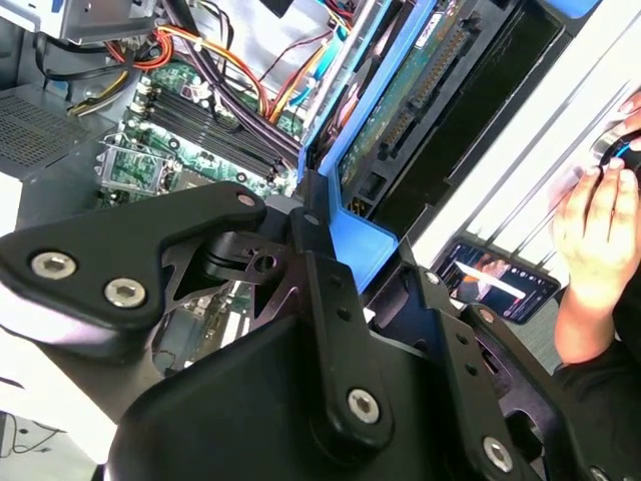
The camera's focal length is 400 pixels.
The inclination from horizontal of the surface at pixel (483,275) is 0 degrees.
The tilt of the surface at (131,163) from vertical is 88 degrees.
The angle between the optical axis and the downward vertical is 30 degrees.
